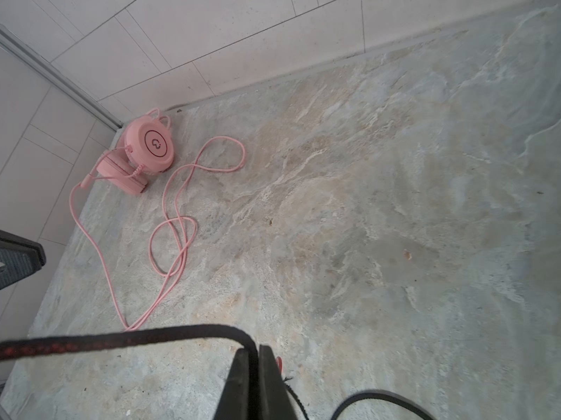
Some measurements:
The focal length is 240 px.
the spot at pixel (484, 335) z-depth (mm):
230
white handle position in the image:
Not in frame.
the pink headphones depth (from camera) (mm):
450
